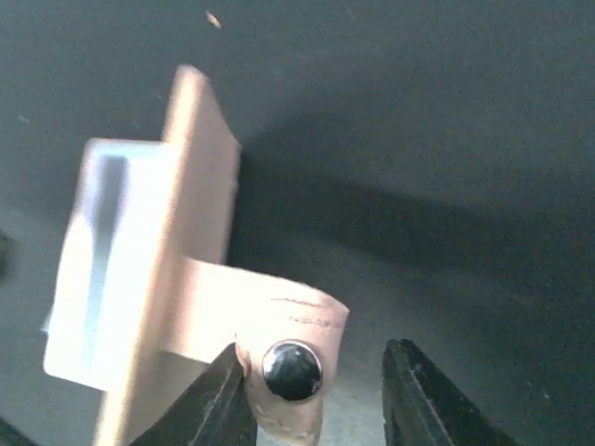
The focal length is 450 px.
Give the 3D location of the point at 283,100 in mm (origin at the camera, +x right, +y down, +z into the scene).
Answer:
(-5, -47, 171)

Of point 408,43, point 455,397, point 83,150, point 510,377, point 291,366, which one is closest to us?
point 455,397

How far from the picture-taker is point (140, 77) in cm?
20.1

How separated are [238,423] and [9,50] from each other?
0.26 meters

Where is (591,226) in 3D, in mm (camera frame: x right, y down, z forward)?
(85, 1, 126)

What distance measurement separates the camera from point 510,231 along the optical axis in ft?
0.44

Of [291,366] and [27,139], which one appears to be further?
[27,139]

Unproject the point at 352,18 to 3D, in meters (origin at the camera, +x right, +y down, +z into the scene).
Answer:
(0.020, -0.076, 0.163)

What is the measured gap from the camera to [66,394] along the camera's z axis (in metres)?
0.20

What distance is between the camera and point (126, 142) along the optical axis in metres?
0.20

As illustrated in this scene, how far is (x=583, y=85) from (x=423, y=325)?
8.8 cm

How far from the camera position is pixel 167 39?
198 mm

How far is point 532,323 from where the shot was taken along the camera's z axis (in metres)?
0.13

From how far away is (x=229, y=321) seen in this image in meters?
0.10

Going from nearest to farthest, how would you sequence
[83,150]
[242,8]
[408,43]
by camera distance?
[408,43], [242,8], [83,150]

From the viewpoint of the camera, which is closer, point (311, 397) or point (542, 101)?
point (311, 397)

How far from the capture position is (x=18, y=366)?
21.2cm

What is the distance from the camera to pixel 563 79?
0.435 feet

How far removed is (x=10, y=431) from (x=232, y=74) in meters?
0.19

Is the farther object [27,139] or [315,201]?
[27,139]

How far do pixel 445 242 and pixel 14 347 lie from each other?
203mm

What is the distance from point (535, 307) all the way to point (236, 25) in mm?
154

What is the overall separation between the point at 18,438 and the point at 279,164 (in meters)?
0.17
